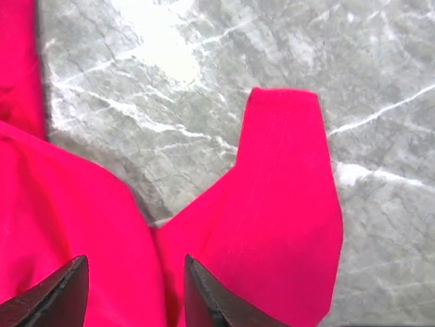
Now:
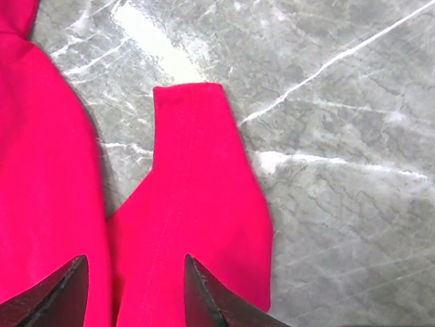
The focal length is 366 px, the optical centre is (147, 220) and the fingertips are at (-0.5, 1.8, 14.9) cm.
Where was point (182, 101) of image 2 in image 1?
[276, 105]
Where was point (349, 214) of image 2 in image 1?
[415, 232]
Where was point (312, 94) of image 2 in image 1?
[404, 116]
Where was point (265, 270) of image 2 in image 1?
[331, 276]
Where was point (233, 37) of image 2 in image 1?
[340, 48]
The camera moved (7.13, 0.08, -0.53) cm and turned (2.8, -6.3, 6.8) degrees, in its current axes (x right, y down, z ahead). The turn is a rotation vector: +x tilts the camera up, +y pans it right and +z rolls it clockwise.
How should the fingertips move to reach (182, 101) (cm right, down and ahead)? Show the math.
Same point in image 1: (276, 105)
Lens distortion: small
Without the rotation = (276, 105) rotated by (-2.8, 6.3, -6.8) degrees = (307, 103)
Disparity in x = 307 - 182 = 125 px
Pixels from centre = 307 - 147 = 160 px
Depth = (focal length × move right - pixels from centre × move ahead) / disparity = (366 × 7.13 - 160 × (-0.53)) / 125 = (2609.58 - (-84.8)) / 125 = 2694.38 / 125 = 21.6 cm
Right of the camera = (x - centre x) × depth / focal length = (182 - 147) × 21.6 / 366 = 2.1 cm
Down from the camera = (y - centre y) × depth / focal length = (101 - 220) × 21.6 / 366 = -7.0 cm
Offset = (right, down, depth) - fingertips = (2.1, -7.0, 21.6) - (-0.5, 1.8, 14.9) = (2.6, -8.8, 6.7) cm
If I closed now, would that point be between the fingertips? no
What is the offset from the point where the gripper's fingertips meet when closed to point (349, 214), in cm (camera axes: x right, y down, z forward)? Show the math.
Same point in image 1: (415, 232)
Lens distortion: small
Without the rotation = (415, 232) rotated by (-2.8, 6.3, -6.8) degrees = (483, 214)
Disparity in x = 483 - 349 = 134 px
Pixels from centre = 483 - 147 = 336 px
Depth = (focal length × move right - pixels from centre × move ahead) / disparity = (366 × 7.13 - 336 × (-0.53)) / 134 = (2609.58 - (-178.08)) / 134 = 2787.66 / 134 = 20.8 cm
Right of the camera = (x - centre x) × depth / focal length = (349 - 147) × 20.8 / 366 = 11.5 cm
Down from the camera = (y - centre y) × depth / focal length = (214 - 220) × 20.8 / 366 = -0.3 cm
Offset = (right, down, depth) - fingertips = (11.5, -0.3, 20.8) - (-0.5, 1.8, 14.9) = (12.0, -2.1, 5.9) cm
If I closed now, would that point be between the fingertips? no
